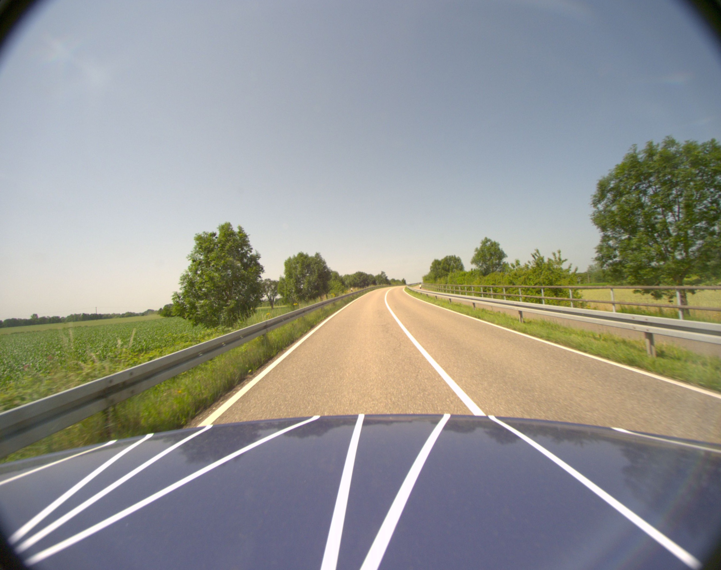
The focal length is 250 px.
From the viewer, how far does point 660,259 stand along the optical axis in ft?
28.1

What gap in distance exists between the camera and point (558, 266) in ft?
52.3

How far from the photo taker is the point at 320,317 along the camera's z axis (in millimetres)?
12382

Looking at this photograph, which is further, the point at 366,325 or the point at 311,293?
the point at 311,293

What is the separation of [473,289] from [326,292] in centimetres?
1516

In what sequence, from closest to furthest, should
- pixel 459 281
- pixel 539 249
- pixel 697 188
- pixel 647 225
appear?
pixel 697 188
pixel 647 225
pixel 539 249
pixel 459 281

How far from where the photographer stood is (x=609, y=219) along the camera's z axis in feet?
31.8

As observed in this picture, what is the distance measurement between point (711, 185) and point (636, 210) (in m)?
1.64

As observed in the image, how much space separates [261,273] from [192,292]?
335 cm

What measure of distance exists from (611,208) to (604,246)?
1.64m

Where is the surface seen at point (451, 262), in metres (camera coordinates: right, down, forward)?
(13.92, -4.00, 39.21)

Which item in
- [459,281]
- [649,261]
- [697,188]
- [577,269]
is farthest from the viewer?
[459,281]

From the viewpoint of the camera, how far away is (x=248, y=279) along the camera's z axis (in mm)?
12156

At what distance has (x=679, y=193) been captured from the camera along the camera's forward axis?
853 cm

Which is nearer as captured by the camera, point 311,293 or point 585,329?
point 585,329

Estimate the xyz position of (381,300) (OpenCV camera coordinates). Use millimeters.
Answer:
(1808, 1149, 23637)

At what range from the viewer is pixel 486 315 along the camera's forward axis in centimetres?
1039

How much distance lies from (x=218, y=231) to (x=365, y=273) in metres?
63.4

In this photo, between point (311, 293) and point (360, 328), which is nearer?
point (360, 328)

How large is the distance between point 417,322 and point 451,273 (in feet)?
84.4

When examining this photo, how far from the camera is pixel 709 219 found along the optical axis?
27.1 ft

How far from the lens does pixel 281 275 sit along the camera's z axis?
91.3 ft

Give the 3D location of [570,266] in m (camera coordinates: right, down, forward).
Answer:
(12.89, -1.29, 15.65)
